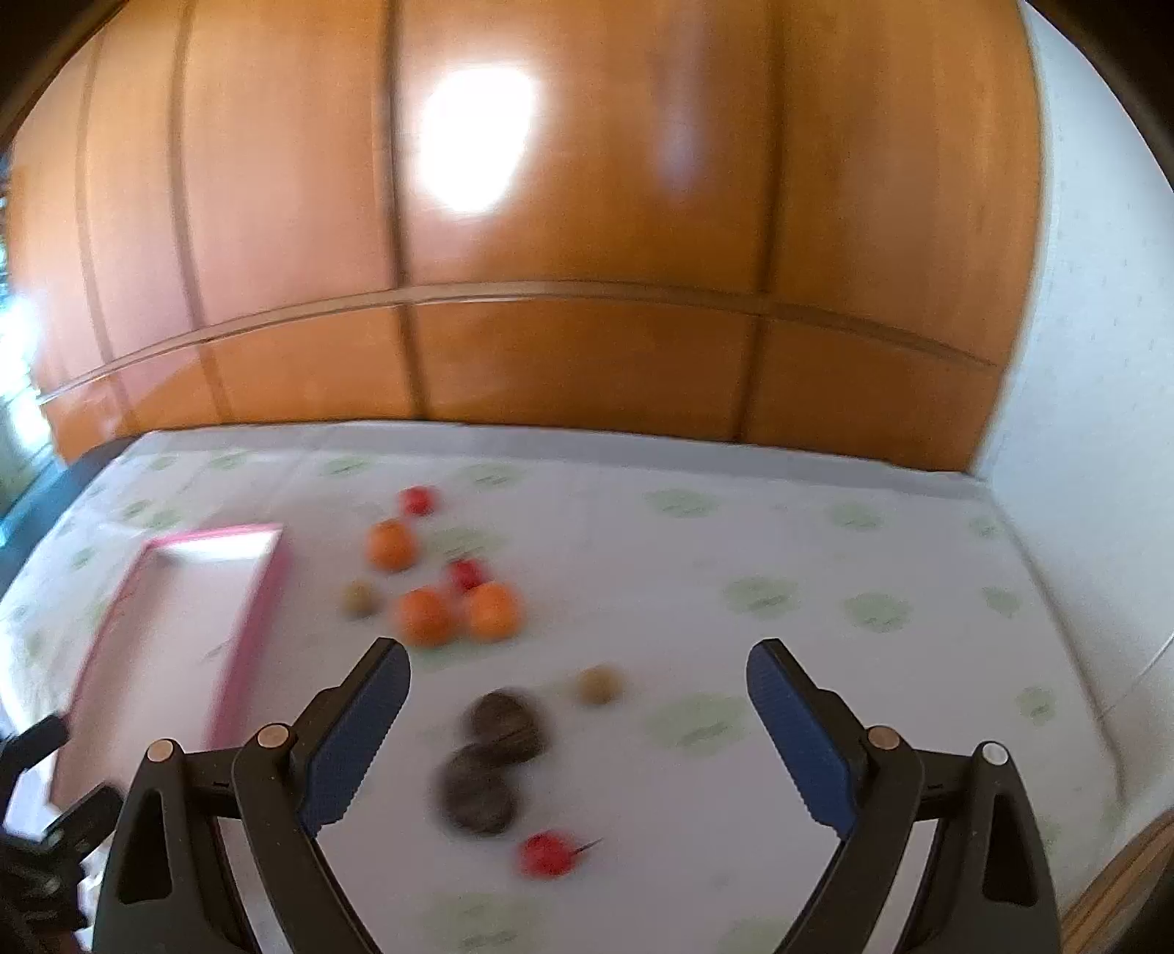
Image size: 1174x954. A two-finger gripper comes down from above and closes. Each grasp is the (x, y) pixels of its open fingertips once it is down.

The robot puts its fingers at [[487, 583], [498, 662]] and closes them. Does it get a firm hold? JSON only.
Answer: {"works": true}

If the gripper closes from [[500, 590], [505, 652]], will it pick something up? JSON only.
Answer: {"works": true}

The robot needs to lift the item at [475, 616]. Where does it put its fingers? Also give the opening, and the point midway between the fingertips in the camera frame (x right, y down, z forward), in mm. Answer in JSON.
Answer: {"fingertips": [[498, 669], [500, 578]], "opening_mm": 75, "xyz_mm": [-52, 71, 289]}

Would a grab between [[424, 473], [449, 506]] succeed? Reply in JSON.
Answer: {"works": false, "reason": "slips"}

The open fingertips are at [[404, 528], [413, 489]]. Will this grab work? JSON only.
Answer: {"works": true}

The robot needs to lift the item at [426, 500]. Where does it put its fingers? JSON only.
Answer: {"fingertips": [[396, 494], [425, 528]]}

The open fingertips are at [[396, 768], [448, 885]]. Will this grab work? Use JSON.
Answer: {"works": false, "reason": "misses"}

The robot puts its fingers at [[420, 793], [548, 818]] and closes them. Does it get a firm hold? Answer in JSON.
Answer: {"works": true}

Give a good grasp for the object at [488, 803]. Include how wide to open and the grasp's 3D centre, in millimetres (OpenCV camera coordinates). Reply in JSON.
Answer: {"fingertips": [[423, 795], [544, 801]], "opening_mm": 64, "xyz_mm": [-49, 148, 193]}

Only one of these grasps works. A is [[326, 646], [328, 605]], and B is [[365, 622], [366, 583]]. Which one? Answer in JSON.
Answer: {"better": "B", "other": "misses"}

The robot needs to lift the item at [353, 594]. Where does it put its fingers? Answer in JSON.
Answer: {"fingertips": [[336, 616], [387, 591]]}

